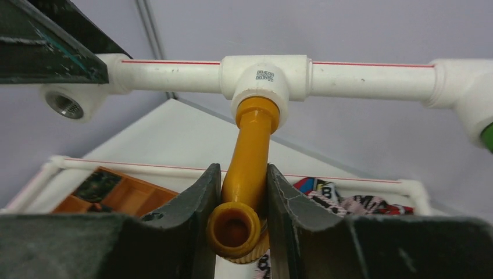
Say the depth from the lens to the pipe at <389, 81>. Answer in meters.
0.168 meters

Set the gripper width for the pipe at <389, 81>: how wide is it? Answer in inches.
0.9 inches

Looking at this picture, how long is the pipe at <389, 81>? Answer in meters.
0.078 meters

